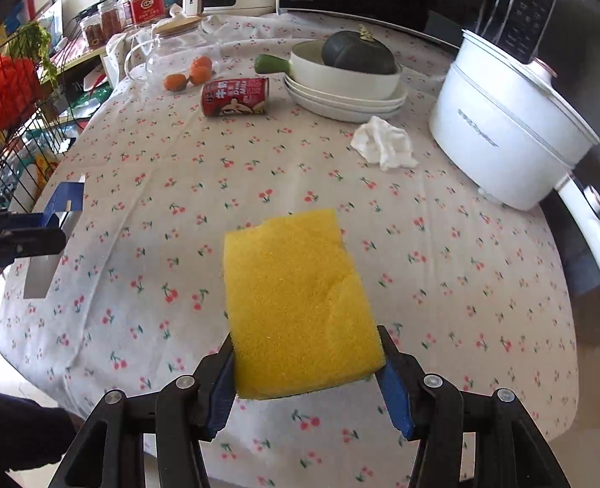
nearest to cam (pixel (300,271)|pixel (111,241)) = pixel (300,271)
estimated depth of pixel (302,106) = 31.1 cm
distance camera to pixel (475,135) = 23.3 cm
